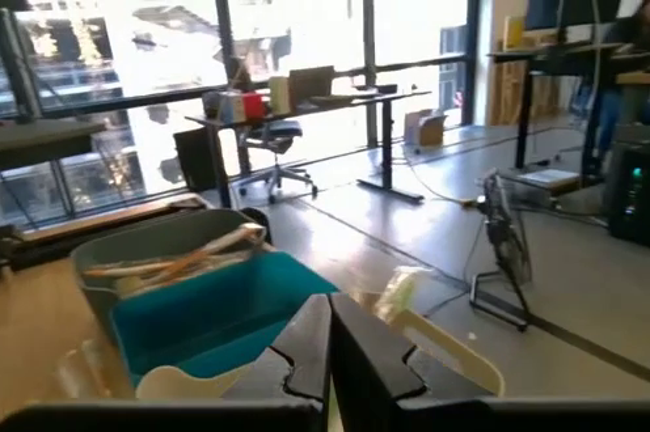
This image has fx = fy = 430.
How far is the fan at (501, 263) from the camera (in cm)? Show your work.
Real span ≈ 58.9 cm
Edges: (501, 178), (501, 318)
Apparent span = 318 - 178 = 140 px
Depth = focal length × real span / apparent span = 430 × 58.9 / 140 = 180.9 cm
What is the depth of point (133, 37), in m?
3.258
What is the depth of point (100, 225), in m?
0.750
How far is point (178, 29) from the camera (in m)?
3.378
